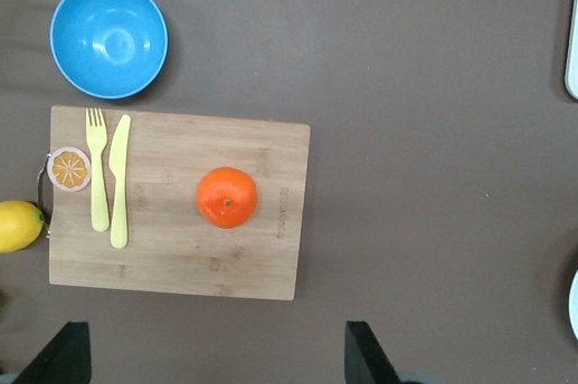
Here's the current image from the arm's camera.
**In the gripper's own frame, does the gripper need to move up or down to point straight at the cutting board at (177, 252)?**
down

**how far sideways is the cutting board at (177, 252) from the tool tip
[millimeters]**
81 left

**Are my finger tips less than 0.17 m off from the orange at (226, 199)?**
No.

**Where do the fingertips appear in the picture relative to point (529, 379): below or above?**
Above.

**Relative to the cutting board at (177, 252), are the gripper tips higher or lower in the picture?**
Lower.

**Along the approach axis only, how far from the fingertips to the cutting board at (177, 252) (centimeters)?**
40.1

